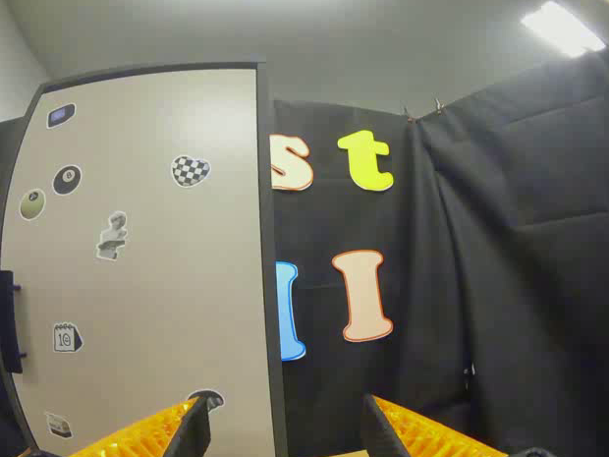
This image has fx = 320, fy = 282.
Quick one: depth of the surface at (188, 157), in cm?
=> 36.2 centimeters
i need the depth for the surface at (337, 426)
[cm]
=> 90.3 centimeters
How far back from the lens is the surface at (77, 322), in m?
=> 0.283 meters
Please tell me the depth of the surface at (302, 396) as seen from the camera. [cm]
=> 97.2 centimeters
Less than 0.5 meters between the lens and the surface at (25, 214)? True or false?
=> true
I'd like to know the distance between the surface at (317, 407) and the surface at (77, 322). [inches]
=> 38.6 inches
